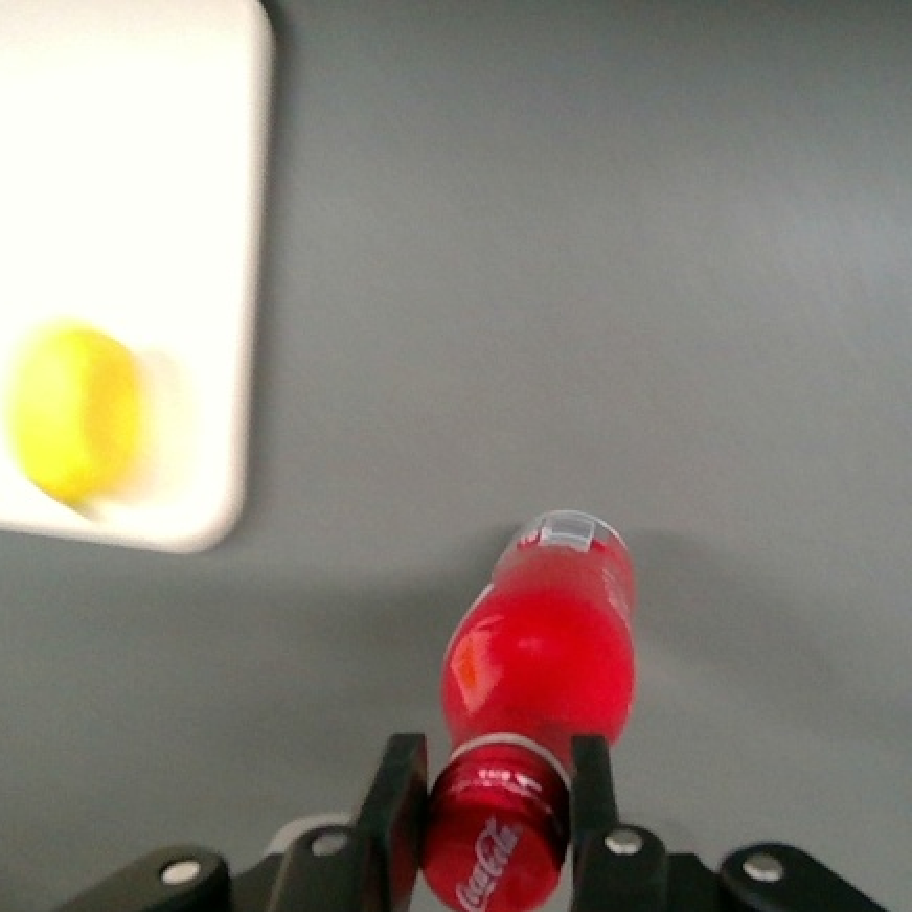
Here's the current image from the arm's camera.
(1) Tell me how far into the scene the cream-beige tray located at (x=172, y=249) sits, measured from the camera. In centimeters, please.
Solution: 37.3
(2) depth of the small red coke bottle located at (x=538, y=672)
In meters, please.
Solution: 0.180
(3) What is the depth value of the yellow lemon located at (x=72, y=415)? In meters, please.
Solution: 0.338
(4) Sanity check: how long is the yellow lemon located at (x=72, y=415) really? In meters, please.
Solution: 0.078
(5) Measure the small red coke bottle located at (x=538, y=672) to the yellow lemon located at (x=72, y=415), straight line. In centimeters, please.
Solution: 26.3
